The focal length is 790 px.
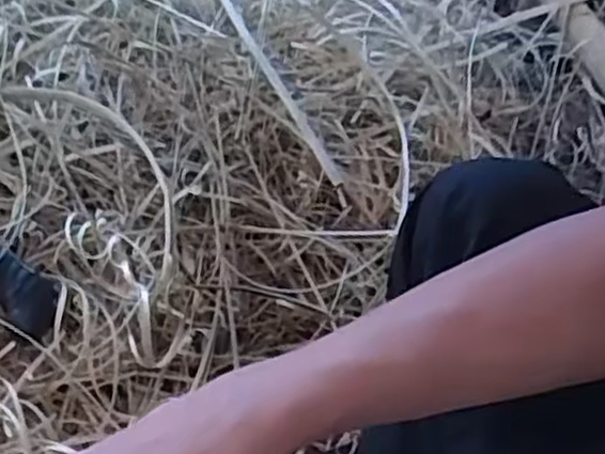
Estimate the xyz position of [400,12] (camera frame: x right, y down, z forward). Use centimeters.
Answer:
(10.1, -22.6, 87.9)

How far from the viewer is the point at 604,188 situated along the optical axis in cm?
89.8

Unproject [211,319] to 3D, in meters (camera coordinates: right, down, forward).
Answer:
(-0.080, 0.081, 0.676)

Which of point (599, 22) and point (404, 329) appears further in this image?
point (599, 22)

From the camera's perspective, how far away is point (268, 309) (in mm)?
723

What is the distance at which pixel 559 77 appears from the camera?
1.026 m

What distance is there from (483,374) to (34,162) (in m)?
0.493

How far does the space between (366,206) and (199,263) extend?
173 mm

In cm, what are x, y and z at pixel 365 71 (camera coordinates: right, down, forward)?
(6.1, -15.6, 83.0)

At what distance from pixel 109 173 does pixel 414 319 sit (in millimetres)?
424

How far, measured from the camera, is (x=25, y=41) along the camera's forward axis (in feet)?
2.520

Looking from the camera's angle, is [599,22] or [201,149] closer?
[201,149]

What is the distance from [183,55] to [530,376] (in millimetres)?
535

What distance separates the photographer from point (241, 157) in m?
0.771

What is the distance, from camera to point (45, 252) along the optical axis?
2.221 feet

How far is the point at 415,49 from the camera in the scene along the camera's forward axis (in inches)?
33.70

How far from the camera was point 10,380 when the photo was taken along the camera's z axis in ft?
1.904

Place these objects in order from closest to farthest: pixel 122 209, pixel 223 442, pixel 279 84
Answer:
pixel 223 442
pixel 122 209
pixel 279 84

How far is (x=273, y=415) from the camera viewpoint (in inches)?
13.35

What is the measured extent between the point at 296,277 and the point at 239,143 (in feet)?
0.479

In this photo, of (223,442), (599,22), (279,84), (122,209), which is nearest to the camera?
(223,442)

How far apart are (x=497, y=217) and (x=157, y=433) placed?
212 mm
